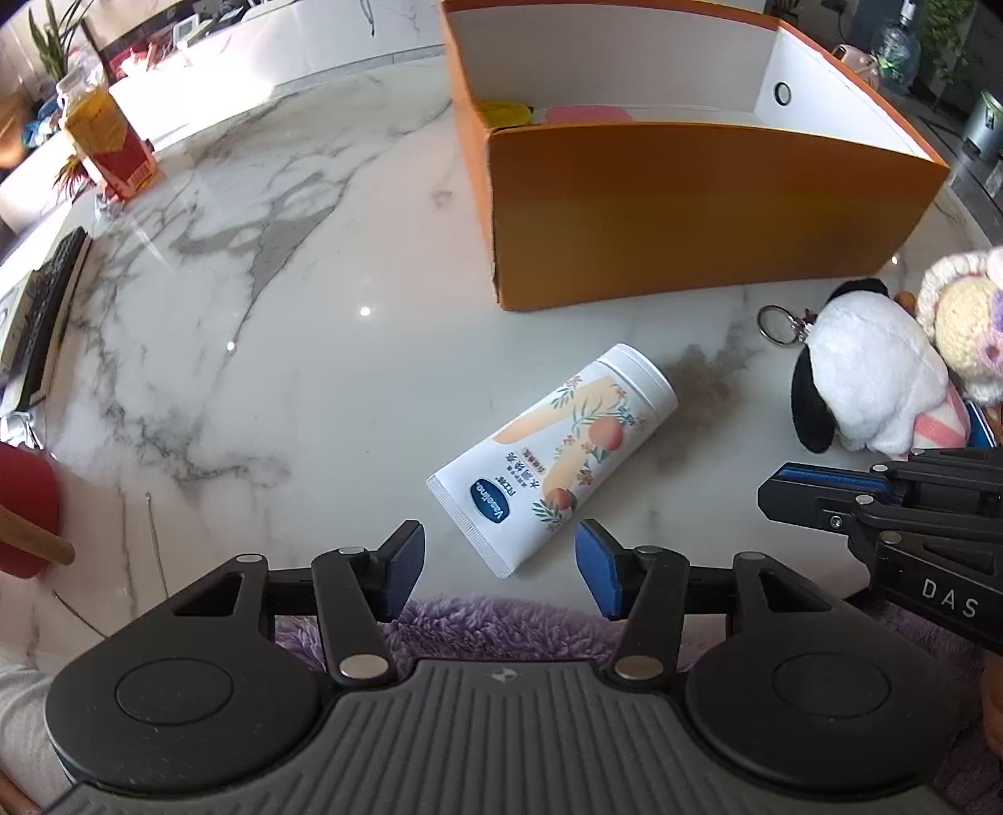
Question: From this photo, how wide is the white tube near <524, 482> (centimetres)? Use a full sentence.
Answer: A gripper closing on the white tube near <524, 482> needs an opening of about 4.4 centimetres.

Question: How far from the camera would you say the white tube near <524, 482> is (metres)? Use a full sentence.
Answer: The camera is separated from the white tube near <524, 482> by 0.190 metres.

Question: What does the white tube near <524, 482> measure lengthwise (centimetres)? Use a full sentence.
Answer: In real life, the white tube near <524, 482> is about 11.0 centimetres long.

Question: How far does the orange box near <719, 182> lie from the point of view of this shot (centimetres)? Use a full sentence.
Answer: The range from the camera to the orange box near <719, 182> is 17.4 centimetres.

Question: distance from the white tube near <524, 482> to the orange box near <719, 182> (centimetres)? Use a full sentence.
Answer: A straight line from the white tube near <524, 482> to the orange box near <719, 182> would be 15.9 centimetres long.

